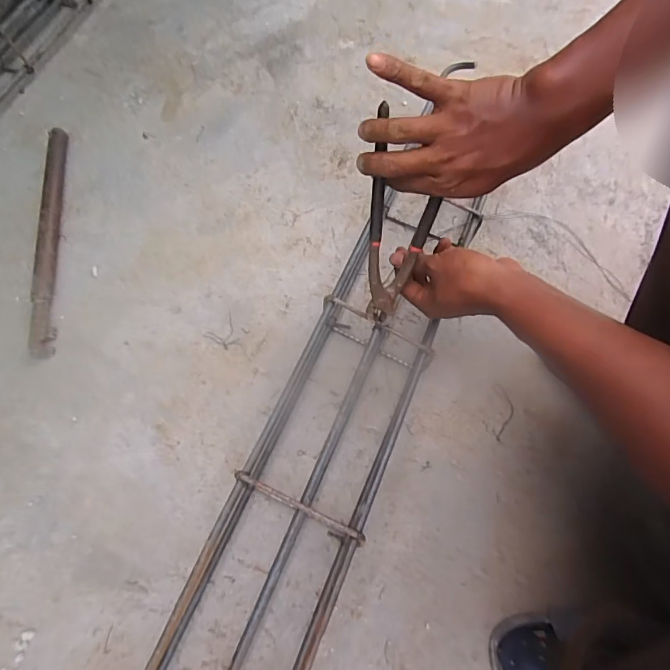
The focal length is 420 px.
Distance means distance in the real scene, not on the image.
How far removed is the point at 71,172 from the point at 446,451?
745mm

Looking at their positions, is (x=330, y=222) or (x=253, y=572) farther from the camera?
(x=330, y=222)

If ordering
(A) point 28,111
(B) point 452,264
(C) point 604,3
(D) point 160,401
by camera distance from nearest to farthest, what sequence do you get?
(B) point 452,264 → (D) point 160,401 → (A) point 28,111 → (C) point 604,3

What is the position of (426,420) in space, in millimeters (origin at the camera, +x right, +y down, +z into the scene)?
(118, 110, 543)

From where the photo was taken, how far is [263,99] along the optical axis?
2.524 ft

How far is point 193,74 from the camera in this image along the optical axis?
0.79 meters

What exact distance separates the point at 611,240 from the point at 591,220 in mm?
46

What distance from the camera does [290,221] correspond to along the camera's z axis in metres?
0.66

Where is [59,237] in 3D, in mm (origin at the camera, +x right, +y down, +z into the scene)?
(-420, -148, 643)

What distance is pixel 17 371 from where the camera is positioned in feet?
1.86

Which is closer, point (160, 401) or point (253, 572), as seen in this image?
point (253, 572)

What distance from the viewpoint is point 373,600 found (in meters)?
0.47

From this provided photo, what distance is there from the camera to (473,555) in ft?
1.59

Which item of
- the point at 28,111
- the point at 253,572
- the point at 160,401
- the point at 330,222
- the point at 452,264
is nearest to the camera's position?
the point at 452,264

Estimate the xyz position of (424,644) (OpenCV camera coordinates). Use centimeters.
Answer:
(9.5, 33.1, 45.0)

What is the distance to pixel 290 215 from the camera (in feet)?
2.18

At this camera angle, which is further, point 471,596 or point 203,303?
point 203,303

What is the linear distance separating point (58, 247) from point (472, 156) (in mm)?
608

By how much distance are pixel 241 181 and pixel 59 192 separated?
11.06 inches

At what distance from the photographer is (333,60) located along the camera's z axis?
809 mm

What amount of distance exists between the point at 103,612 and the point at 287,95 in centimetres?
82.0

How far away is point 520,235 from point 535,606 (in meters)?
0.50

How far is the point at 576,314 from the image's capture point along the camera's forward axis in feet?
1.17
